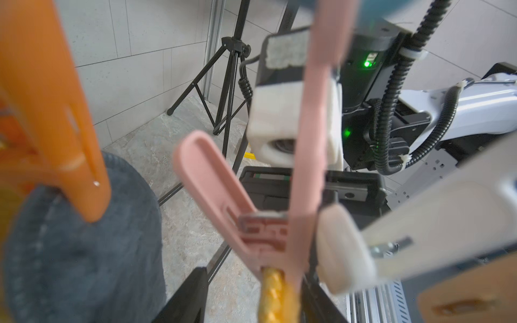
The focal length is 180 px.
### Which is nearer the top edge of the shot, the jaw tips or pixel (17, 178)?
Pixel (17, 178) is nearer the top of the shot than the jaw tips.

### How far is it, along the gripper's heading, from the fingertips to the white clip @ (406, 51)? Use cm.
8.7 cm in the pointing direction.

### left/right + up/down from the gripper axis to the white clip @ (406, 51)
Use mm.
You'd move 110 mm right and 101 mm up.

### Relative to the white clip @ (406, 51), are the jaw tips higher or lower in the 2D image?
The jaw tips are lower in the 2D image.

